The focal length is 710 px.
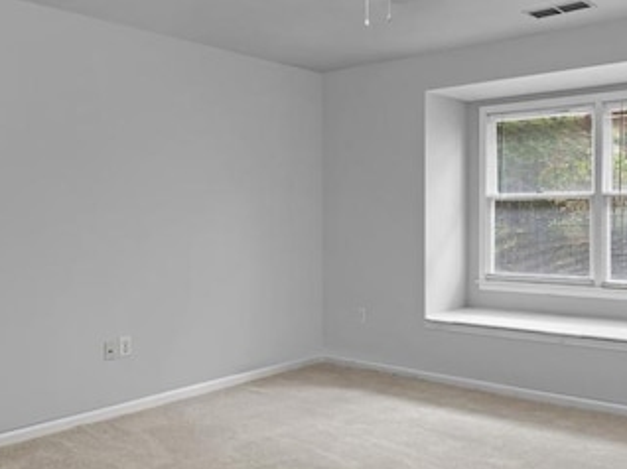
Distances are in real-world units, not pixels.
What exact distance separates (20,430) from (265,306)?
6.36ft

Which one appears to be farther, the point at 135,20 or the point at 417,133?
the point at 417,133

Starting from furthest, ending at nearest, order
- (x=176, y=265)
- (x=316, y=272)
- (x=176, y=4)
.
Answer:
(x=316, y=272) > (x=176, y=265) > (x=176, y=4)

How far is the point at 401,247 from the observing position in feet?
18.0

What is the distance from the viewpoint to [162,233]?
4.88 metres

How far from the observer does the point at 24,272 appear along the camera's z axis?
4.22 metres

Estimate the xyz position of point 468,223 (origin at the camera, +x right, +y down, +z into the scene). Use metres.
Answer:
(1.30, -0.09, 5.80)

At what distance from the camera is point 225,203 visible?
5257 mm

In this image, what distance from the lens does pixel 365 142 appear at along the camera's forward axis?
18.7 feet

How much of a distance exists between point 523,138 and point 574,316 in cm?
147

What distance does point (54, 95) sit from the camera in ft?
14.2

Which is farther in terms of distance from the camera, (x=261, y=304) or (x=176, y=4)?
(x=261, y=304)

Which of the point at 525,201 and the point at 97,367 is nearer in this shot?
the point at 97,367

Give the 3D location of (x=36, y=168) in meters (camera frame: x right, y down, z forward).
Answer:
(-1.56, -0.38, 4.24)

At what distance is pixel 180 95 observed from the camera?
495cm

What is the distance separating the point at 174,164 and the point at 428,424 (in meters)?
2.40

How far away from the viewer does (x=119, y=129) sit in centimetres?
462

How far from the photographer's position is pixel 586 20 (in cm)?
423

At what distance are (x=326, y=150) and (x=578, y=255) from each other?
223cm

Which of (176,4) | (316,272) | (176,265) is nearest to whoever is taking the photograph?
(176,4)

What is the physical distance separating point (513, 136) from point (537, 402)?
2166 mm

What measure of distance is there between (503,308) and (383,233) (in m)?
1.14

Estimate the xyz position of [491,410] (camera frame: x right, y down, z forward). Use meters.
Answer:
(1.15, 1.13, 4.45)
